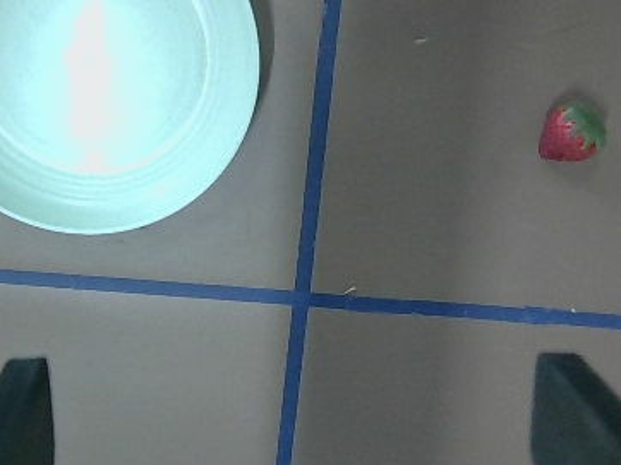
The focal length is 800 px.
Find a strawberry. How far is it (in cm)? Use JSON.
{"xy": [572, 136], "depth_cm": 42.4}
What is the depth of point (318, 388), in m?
0.513
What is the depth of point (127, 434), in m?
0.530
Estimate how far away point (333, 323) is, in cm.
49.8
